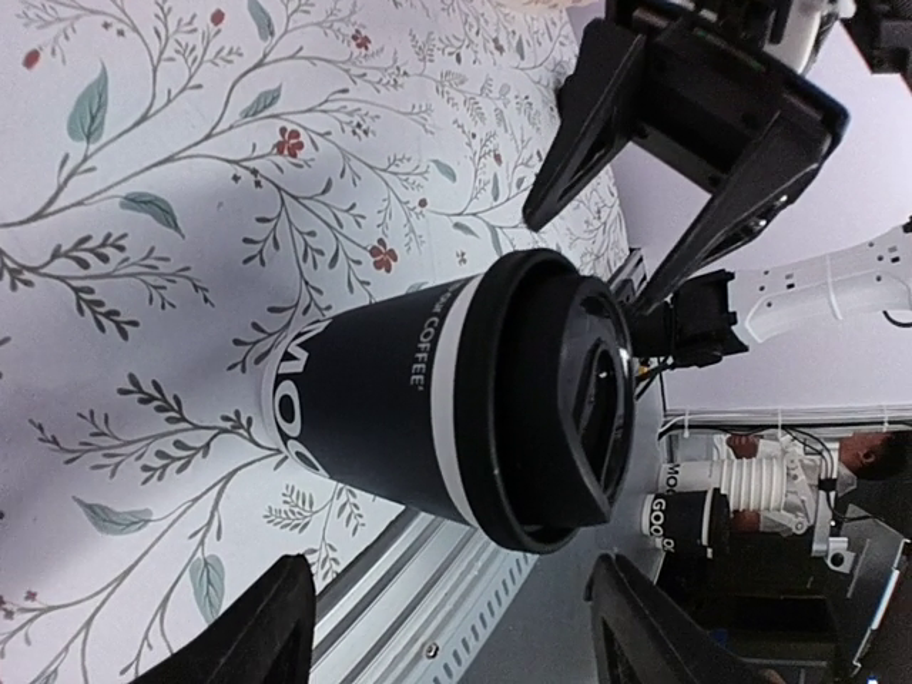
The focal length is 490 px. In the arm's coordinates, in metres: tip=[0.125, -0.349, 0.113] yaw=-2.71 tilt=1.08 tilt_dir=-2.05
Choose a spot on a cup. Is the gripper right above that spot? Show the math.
Cup: at (470, 399)
Going straight down, the gripper lands at: (209, 500)
Offset right in the picture ≈ 0.005 m
Offset up in the picture ≈ 0.038 m
Picture right, in the arm's axes = (cos(yaw), sin(yaw)) = (cos(-2.71), sin(-2.71)) = (-0.908, -0.418)
Picture up, in the arm's axes = (-sin(yaw), cos(yaw)) = (0.418, -0.908)
Move = offset right × picture right + offset up × picture up = 0.005 × (-0.908, -0.418) + 0.038 × (0.418, -0.908) = (0.011, -0.037) m
Goal = tip + move = (0.125, -0.349) + (0.011, -0.037) = (0.136, -0.386) m
Distance to move = √(0.011² + (-0.037)²) = 0.039 m
Lined up (within 0.02 m)? 0.039 ≥ 0.02, so no
